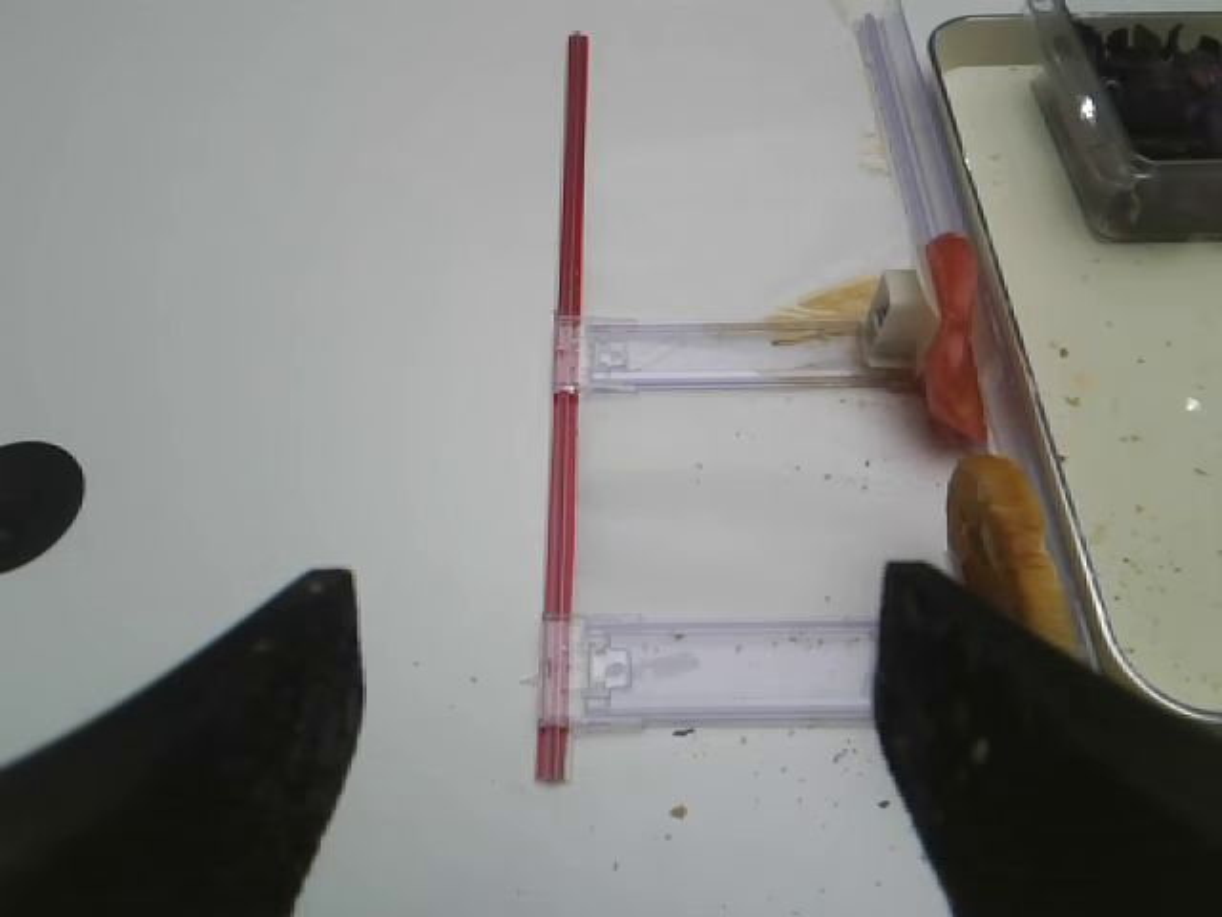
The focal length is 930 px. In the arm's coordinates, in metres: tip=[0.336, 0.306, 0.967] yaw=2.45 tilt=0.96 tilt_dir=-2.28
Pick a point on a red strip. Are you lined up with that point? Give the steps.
Red strip: at (562, 501)
Where the gripper would land if lowered vertically: (600, 874)
Error right in the image ≈ -0.015 m
Error up in the image ≈ 0.132 m
Image right, in the arm's axes = (cos(yaw), sin(yaw)) = (cos(2.45), sin(2.45)) = (-0.770, 0.638)
Image up, in the arm's axes = (-sin(yaw), cos(yaw)) = (-0.638, -0.770)
Move = error right × image right + error up × image up = -0.015 × (-0.770, 0.638) + 0.132 × (-0.638, -0.770) = (-0.073, -0.111) m
New position = tip + move = (0.336, 0.306) + (-0.073, -0.111) = (0.263, 0.195) m
Distance to move = √((-0.073)² + (-0.111)²) = 0.133 m
Lined up (within 0.02 m)? 0.133 ≥ 0.02, so no
